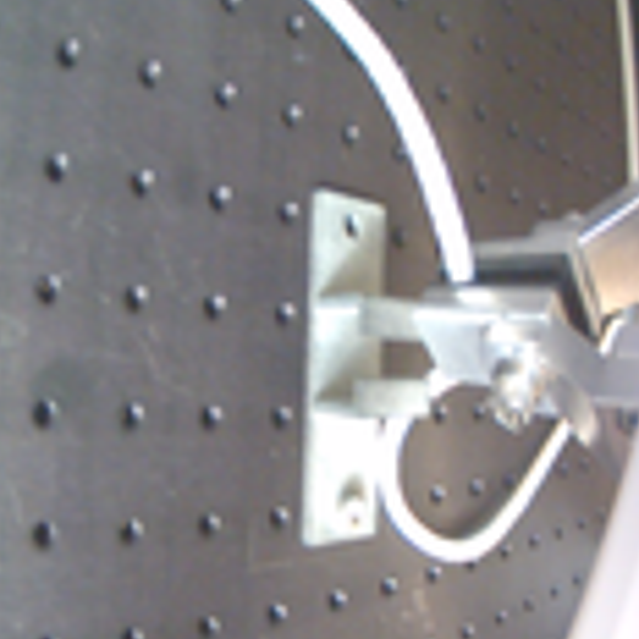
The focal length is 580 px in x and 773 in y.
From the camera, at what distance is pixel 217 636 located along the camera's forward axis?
0.561 feet

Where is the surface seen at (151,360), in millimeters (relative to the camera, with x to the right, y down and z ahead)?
(-48, 9, 161)

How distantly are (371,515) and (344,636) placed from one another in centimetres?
3.6

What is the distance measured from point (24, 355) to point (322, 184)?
0.106 meters

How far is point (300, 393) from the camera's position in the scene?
0.191m

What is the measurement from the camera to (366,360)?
203 mm

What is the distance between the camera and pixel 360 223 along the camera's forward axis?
0.666 ft

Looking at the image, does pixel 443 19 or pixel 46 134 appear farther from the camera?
pixel 443 19

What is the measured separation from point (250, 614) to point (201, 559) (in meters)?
0.024

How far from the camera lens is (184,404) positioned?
0.167m

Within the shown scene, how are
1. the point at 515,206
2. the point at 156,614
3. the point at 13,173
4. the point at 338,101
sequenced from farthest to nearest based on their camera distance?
the point at 515,206 → the point at 338,101 → the point at 156,614 → the point at 13,173

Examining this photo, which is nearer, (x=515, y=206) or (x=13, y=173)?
(x=13, y=173)

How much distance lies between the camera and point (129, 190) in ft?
0.517

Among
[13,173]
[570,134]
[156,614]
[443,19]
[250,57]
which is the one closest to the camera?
[13,173]

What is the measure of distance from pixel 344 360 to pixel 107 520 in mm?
88

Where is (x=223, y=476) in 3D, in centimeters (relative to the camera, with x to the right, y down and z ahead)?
(-3.0, 3.6, 17.4)

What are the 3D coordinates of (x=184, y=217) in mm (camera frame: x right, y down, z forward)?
(-40, -23, 167)

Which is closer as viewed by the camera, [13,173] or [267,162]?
[13,173]

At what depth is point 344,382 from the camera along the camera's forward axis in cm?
19.7

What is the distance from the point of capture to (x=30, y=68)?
14.0 centimetres

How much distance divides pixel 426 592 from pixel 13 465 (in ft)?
0.531

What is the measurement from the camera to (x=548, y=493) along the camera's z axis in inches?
10.96

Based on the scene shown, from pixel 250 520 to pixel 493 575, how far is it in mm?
132
